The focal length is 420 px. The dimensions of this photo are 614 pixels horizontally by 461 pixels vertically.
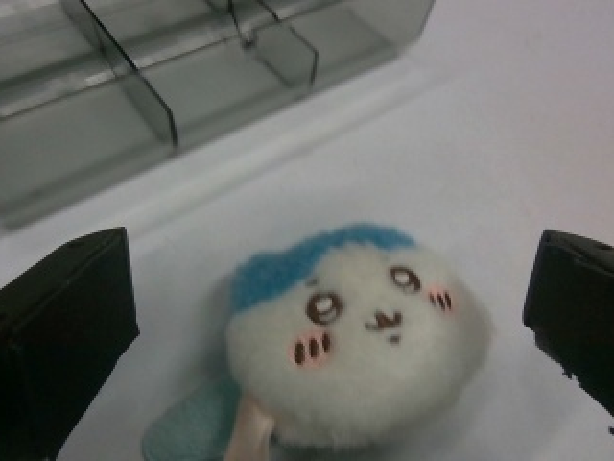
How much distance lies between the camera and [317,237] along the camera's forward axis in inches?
4.37

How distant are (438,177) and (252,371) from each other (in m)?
0.106

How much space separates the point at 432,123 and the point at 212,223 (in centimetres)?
10.1

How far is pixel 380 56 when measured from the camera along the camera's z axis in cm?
18.4

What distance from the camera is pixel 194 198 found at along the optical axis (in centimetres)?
14.4

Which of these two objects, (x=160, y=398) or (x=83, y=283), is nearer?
(x=83, y=283)

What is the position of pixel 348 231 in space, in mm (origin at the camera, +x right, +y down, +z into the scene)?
(11, 0, 112)

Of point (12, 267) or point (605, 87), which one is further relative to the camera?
point (605, 87)

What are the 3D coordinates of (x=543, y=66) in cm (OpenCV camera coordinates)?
(11.5, -8.0, 20.6)

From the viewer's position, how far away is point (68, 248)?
7.5 cm

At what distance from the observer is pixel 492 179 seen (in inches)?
6.43

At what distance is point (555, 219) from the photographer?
0.512ft

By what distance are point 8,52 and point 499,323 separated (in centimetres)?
21.8

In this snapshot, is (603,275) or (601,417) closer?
(603,275)

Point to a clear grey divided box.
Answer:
(27, 164)

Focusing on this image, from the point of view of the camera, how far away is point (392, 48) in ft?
0.604

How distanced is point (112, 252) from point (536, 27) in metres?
0.242

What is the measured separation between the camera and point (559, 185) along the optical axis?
0.165m
